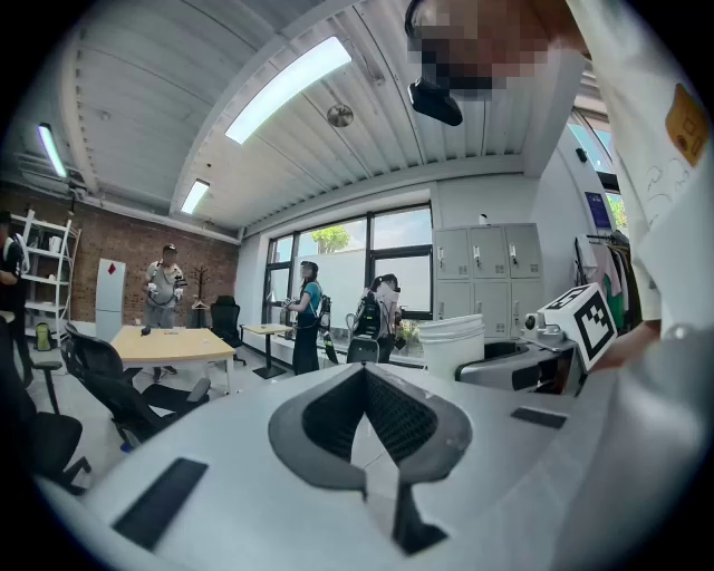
the point at (424, 318) camera depth = 2.02 m
3D dist the point at (424, 318) to the point at (211, 236) = 4.70 m
the point at (211, 236) camera depth = 3.13 m
lens-to-point at (495, 338) distance = 1.03 m
camera depth of the point at (321, 277) = 2.91 m
front-most of the point at (247, 288), the point at (316, 241) = The point at (316, 241)
